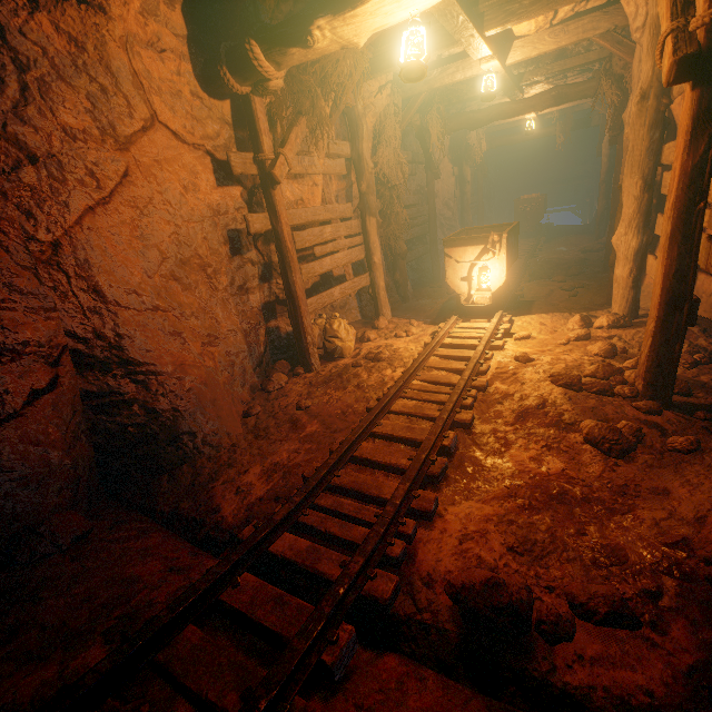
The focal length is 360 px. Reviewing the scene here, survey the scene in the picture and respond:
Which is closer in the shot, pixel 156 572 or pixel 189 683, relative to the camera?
pixel 189 683

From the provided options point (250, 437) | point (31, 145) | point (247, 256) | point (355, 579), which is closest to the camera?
point (355, 579)

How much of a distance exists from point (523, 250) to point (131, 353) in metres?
11.5

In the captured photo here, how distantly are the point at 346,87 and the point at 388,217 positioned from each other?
3.42 metres

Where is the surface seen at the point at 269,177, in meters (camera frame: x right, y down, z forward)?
(-1.08, -2.23, 4.45)

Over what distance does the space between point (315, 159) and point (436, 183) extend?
6.94 meters

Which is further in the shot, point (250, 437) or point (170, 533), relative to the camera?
point (250, 437)

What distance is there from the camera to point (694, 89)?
248 cm

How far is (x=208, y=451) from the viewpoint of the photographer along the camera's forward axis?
12.4 feet

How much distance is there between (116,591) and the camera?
2227mm

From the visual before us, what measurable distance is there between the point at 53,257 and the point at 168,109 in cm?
202

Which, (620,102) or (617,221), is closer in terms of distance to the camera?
(617,221)

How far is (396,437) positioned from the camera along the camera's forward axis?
3502 millimetres

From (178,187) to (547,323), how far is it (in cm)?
567

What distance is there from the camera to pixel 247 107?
427 centimetres

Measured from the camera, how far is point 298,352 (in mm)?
5473

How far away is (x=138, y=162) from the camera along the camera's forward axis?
137 inches

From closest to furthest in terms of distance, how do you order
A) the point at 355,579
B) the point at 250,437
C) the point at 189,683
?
the point at 189,683, the point at 355,579, the point at 250,437

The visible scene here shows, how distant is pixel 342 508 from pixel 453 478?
1001 millimetres

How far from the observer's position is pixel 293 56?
354cm

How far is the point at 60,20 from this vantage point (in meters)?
2.86

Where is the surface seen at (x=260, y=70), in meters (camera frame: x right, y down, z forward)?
(-0.99, -2.96, 3.69)

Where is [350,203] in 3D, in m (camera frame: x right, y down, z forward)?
(-0.09, -2.80, 6.51)
